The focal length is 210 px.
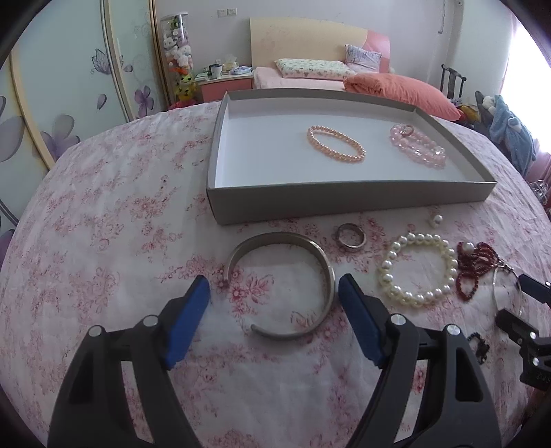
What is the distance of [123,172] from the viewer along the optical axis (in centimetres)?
19.5

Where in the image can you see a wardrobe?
(69, 86)

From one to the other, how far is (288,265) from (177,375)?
96 mm

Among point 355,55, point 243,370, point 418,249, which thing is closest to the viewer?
point 243,370

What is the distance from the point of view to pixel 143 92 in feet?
3.825

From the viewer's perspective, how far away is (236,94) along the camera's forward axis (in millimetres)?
249

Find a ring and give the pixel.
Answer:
[351,234]

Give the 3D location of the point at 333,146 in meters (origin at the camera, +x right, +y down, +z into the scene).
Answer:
(0.063, -0.084, 0.212)

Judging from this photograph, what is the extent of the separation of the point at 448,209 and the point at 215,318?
0.754 feet

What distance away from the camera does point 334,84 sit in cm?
130.5

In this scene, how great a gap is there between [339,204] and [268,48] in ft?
6.792

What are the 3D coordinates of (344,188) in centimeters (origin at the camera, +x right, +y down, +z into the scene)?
(4.5, -2.4, 13.1)

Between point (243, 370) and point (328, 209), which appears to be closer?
point (243, 370)

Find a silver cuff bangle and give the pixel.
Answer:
[320,255]

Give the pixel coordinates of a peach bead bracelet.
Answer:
(335, 144)

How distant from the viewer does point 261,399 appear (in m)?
0.082

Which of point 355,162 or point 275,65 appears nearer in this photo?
point 355,162

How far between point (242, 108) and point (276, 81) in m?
1.379

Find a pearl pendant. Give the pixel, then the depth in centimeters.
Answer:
[435, 219], 14.5 centimeters

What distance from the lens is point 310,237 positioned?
0.144 meters

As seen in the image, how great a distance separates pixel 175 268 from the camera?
127mm

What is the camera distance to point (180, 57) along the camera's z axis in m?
1.264

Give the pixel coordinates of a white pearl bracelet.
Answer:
(418,269)
